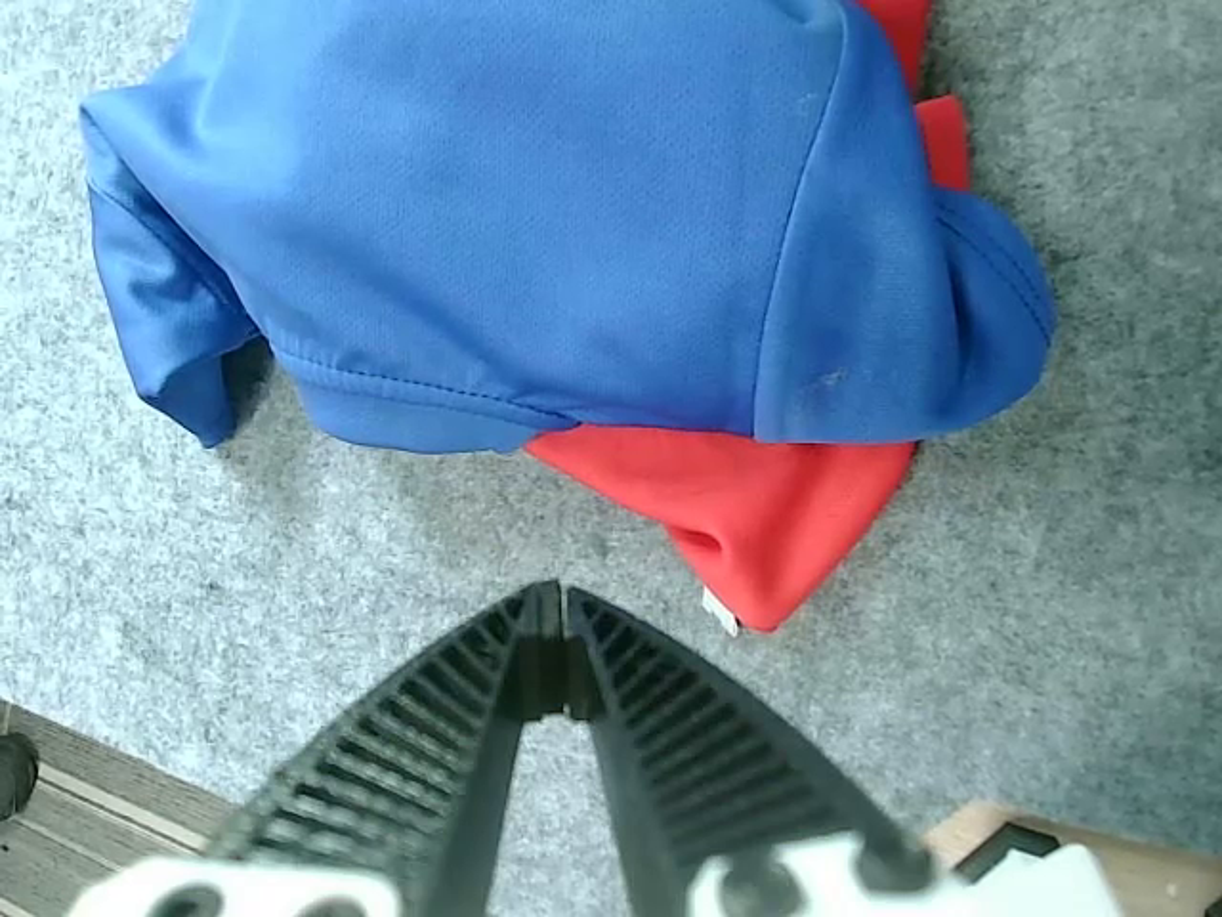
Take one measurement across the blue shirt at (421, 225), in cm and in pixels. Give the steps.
True size ≈ 26.8 cm
Edge pixels: (94, 225), (1014, 225)
Size in pixels = 1014 - 94 = 920 px
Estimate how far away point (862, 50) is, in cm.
17.9
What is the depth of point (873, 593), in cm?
25.2
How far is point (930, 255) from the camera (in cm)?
19.1
